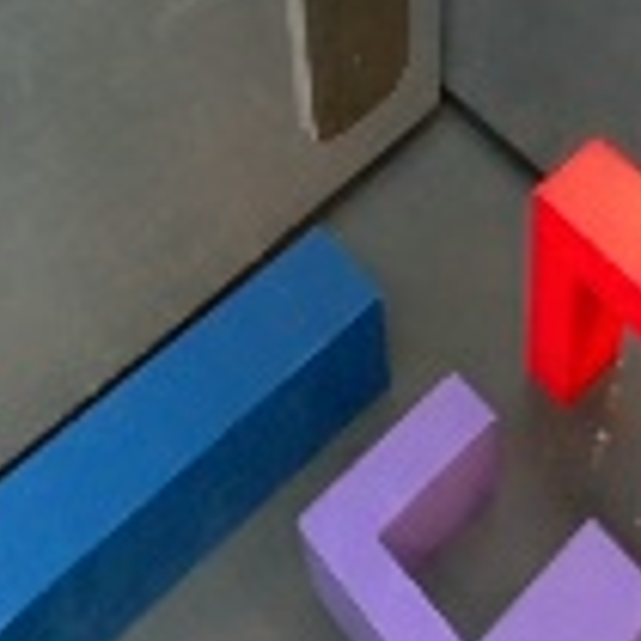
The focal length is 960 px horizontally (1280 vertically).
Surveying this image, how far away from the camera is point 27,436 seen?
35.7 cm

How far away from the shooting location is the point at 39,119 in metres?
0.366

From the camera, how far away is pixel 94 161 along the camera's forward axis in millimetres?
372

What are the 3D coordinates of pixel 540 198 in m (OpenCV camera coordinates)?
(0.071, -0.030, 0.308)

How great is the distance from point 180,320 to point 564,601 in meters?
0.177

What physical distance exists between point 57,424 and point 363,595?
0.140 m

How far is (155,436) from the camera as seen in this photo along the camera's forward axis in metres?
0.316

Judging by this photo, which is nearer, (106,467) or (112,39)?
(106,467)

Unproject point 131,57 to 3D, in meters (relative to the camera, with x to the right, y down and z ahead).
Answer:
(-0.069, -0.072, 0.380)

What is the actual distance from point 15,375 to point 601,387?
21.1cm

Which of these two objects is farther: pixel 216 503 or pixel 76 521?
pixel 216 503

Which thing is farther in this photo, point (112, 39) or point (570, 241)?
point (112, 39)

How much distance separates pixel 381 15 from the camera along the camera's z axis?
0.162 m

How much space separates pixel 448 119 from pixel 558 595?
0.691ft

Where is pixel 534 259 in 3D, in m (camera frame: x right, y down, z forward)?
(0.073, -0.016, 0.324)

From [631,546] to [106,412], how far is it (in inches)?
6.98

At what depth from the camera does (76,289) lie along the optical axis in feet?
1.202

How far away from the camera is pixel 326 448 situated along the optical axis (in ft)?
1.148

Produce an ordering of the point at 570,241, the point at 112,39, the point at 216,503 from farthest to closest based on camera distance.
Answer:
the point at 112,39 → the point at 216,503 → the point at 570,241

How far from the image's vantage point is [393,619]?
0.906ft

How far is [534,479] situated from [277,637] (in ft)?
0.321

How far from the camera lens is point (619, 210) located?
29.9cm

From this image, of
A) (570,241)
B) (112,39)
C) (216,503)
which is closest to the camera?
(570,241)
